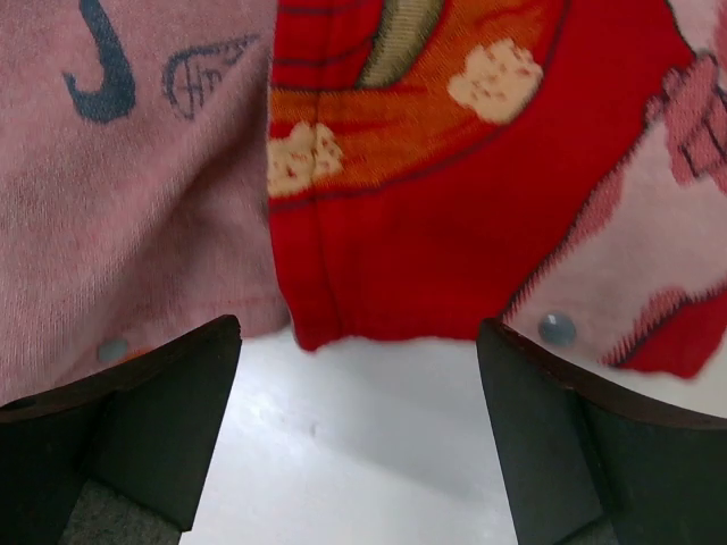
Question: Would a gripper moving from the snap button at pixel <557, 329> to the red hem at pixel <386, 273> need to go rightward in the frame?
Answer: No.

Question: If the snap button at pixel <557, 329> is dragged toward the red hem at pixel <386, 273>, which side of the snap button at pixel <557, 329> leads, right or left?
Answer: Left.

